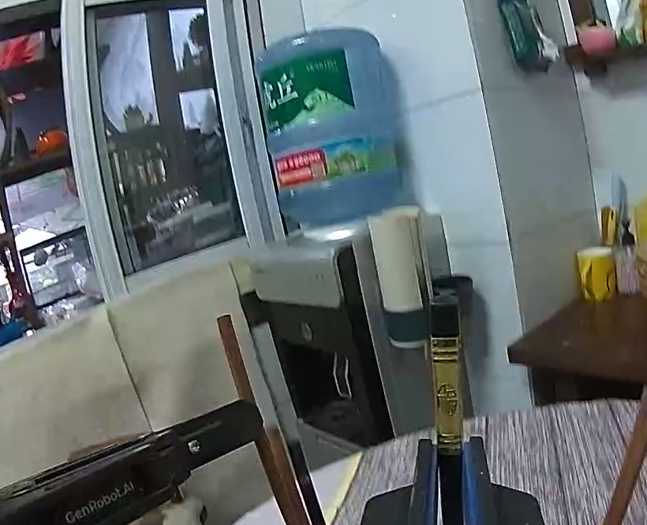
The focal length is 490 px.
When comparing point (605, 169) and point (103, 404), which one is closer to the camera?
point (103, 404)

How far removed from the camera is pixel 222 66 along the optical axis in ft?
3.541

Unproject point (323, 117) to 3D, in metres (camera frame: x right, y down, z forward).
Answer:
(-0.008, -0.263, 0.864)

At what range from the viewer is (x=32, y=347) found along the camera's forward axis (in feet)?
2.693

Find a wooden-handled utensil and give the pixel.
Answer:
(632, 474)

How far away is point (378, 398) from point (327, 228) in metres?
0.340

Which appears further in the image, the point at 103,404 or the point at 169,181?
the point at 169,181

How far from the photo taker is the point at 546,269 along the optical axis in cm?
91.4

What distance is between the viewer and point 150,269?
102.2 centimetres

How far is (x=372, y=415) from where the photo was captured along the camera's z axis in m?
0.885

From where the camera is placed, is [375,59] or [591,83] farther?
[591,83]

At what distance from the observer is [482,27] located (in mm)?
811

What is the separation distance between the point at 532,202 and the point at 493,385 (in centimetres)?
39.7

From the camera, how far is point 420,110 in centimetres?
93.8

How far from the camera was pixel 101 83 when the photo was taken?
3.136ft

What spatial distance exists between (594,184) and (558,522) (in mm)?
923

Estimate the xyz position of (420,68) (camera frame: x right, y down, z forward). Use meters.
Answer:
(0.173, -0.393, 0.908)

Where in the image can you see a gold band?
(446, 372)

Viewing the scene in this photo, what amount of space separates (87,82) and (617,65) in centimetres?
117.2
